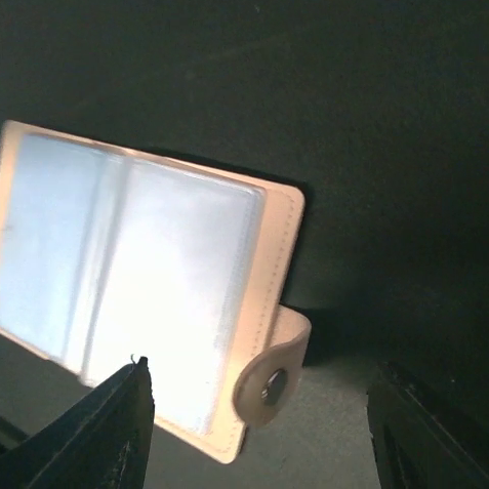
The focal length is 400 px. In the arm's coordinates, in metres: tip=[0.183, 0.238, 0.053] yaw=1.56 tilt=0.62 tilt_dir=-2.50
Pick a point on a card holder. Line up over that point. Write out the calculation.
Card holder: pixel (122, 252)
Where the gripper would land: (266, 379)
Error right in the picture ≈ -0.080 m
Error up in the picture ≈ 0.032 m
Picture right, in the arm's axes = (cos(yaw), sin(yaw)) = (cos(1.56), sin(1.56)) = (0.011, 1.000)
Picture up, in the arm's axes = (-sin(yaw), cos(yaw)) = (-1.000, 0.011)
Move = error right · picture right + error up · picture up = -0.080 · (0.011, 1.000) + 0.032 · (-1.000, 0.011) = (-0.033, -0.080) m
Target = tip + move = (0.183, 0.238) + (-0.033, -0.080) = (0.150, 0.158) m
Length of the move = √((-0.033)² + (-0.080)²) = 0.087 m
Already lined up (within 0.02 m)? 0.087 ≥ 0.02, so no
